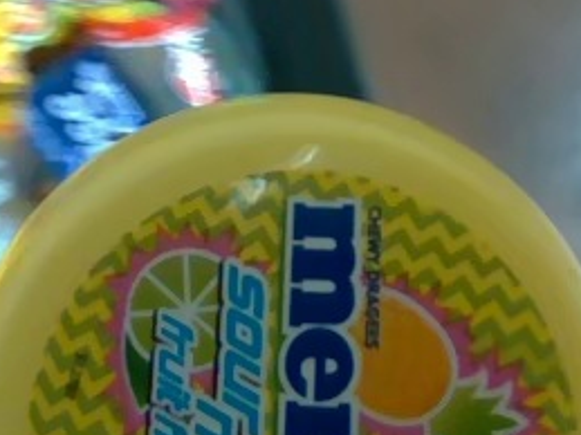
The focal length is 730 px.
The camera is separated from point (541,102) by 40 cm.
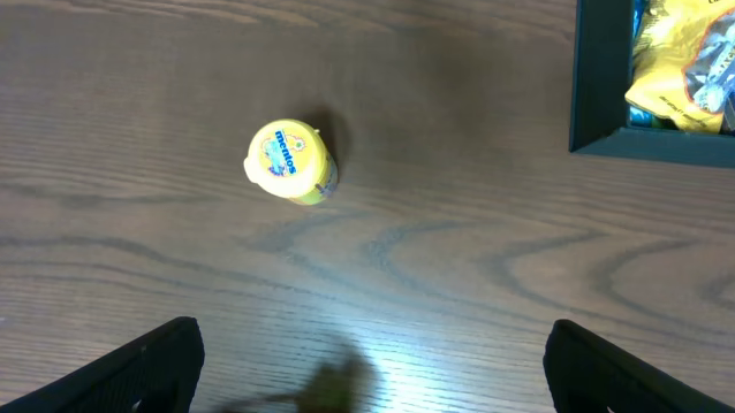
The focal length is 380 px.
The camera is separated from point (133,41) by 38 cm.
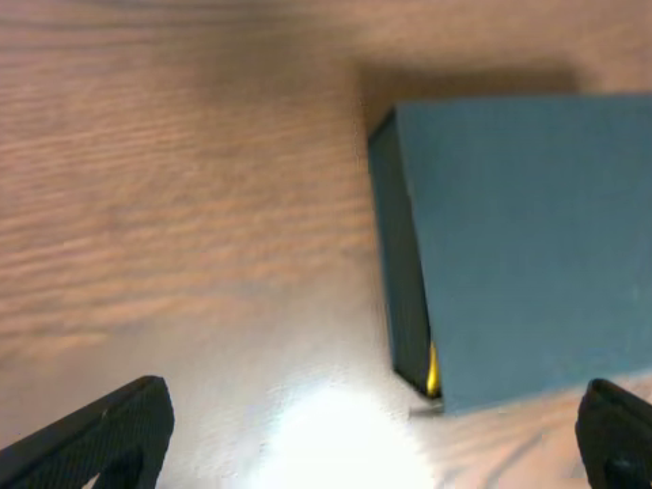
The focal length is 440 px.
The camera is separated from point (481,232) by 26 cm.
